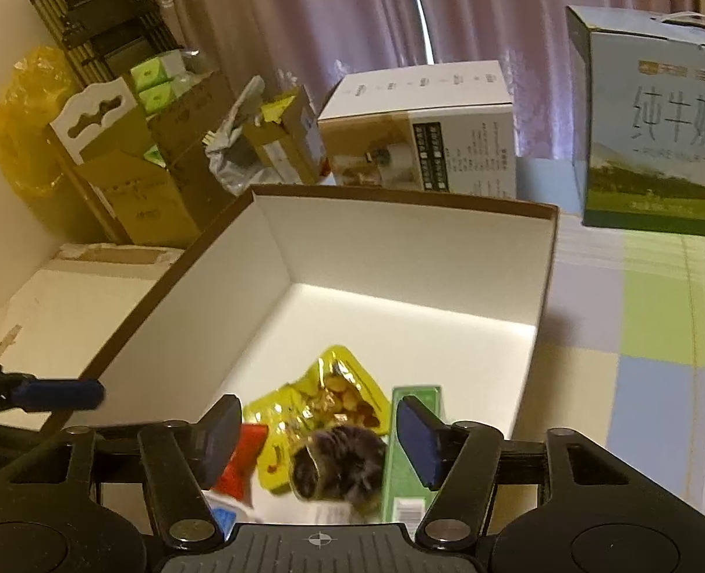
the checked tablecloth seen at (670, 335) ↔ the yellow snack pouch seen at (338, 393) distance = 257 millimetres
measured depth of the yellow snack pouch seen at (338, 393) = 287 millimetres
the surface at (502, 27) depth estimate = 979 millimetres
